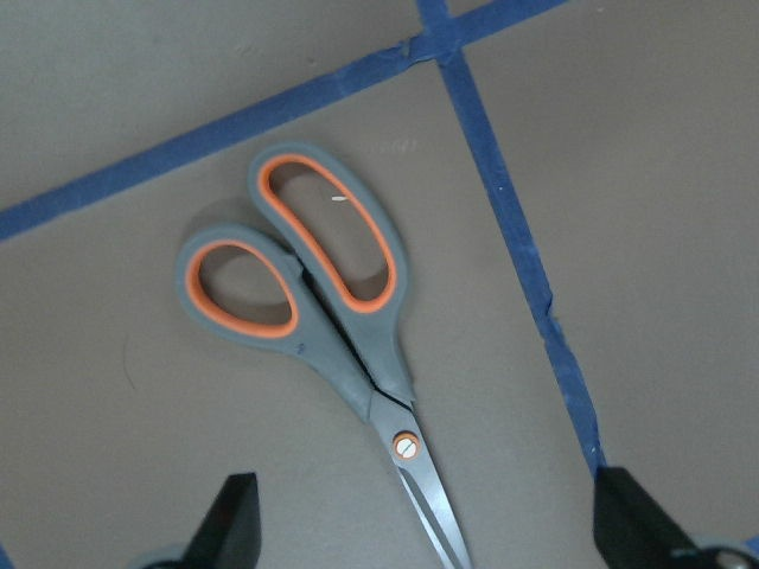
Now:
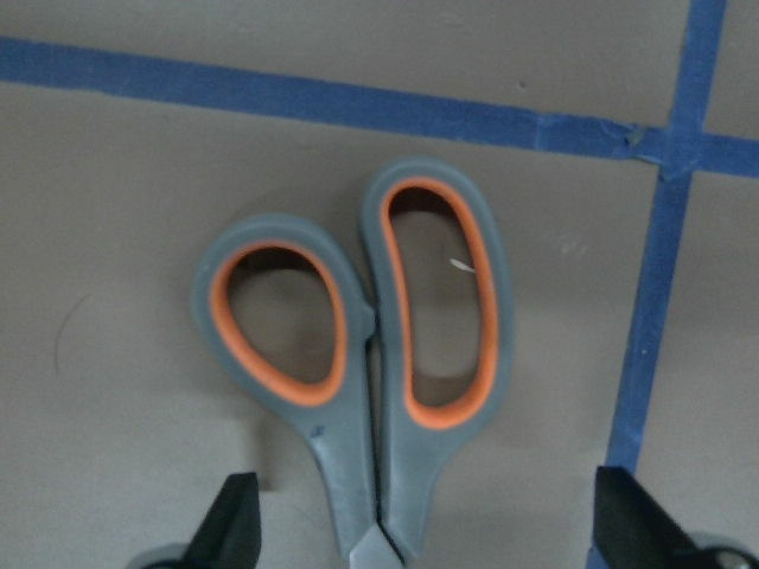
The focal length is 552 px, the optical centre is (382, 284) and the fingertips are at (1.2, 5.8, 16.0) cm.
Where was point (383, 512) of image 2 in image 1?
[375, 380]
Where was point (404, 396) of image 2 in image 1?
[344, 300]
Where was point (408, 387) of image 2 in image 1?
[344, 293]
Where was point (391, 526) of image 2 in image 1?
[385, 387]
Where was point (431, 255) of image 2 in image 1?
[318, 202]
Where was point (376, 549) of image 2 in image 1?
[385, 407]
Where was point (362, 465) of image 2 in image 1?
[342, 355]
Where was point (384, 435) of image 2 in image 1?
[346, 331]
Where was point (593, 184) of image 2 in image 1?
[396, 96]
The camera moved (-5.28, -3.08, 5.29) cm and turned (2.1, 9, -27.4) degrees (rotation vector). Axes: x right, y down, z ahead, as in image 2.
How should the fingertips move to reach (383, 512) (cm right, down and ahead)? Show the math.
Same point in image 1: (375, 380)
Lens distortion: small
Corrected for the turn = (375, 380) rotated by (-2.1, -9, 27.4) degrees = (241, 367)
Shift in y = 367 − 512 = -145 px
Pixels from centre = 367 − 284 = 83 px
Depth = (focal length × move down − pixels from centre × move ahead) ÷ shift = (552 × (-3.08) − 83 × 5.29) ÷ (-145) = (-1700.16 − 439.07) ÷ (-145) = -2139.23 ÷ (-145) = 14.8 cm
Right of the camera = (x − centre x) × depth ÷ focal length = (383 − 382) × 14.8 ÷ 552 = 0.0 cm
Down from the camera = (y − centre y) × depth ÷ focal length = (512 − 284) × 14.8 ÷ 552 = 6.1 cm
Offset = (right, down, depth) − fingertips = (0.0, 6.1, 14.8) − (1.2, 5.8, 16.0) = (-1.2, 0.3, -1.2) cm
Would closing now pinch that exact spot? yes
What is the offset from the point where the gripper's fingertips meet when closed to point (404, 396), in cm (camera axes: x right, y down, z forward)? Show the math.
Same point in image 1: (344, 300)
Lens distortion: small
Corrected for the turn = (344, 300) rotated by (-2.1, -9, 27.4) degrees = (250, 280)
Shift in x = 250 − 404 = -154 px
Pixels from centre = 250 − 382 = -132 px
Depth = (focal length × move right − pixels from centre × move ahead) ÷ shift = (552 × (-5.28) − (-132) × 5.29) ÷ (-154) = (-2914.56 − (-698.28)) ÷ (-154) = -2216.28 ÷ (-154) = 14.4 cm
Right of the camera = (x − centre x) × depth ÷ focal length = (404 − 382) × 14.4 ÷ 552 = 0.6 cm
Down from the camera = (y − centre y) × depth ÷ focal length = (396 − 284) × 14.4 ÷ 552 = 2.9 cm
Offset = (right, down, depth) − fingertips = (0.6, 2.9, 14.4) − (1.2, 5.8, 16.0) = (-0.6, -2.9, -1.6) cm
Would closing now pinch that exact spot? no
